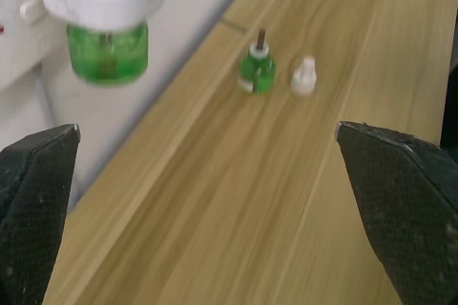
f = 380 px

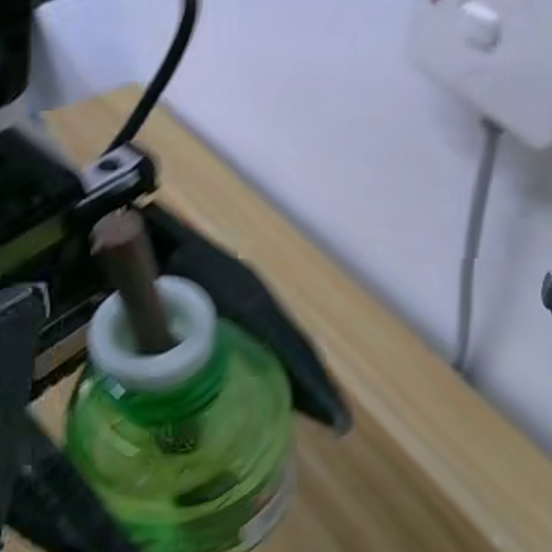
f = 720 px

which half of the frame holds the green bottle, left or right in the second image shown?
left
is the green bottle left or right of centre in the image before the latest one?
left
